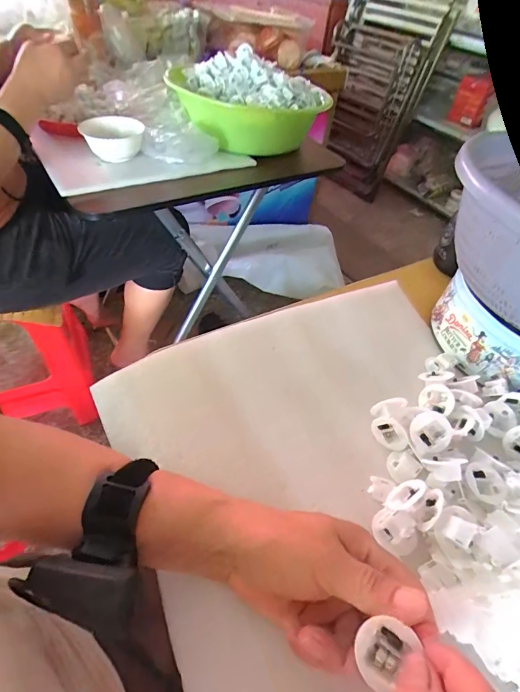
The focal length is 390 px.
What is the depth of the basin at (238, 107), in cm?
81.6
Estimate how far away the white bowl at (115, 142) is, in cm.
73.7
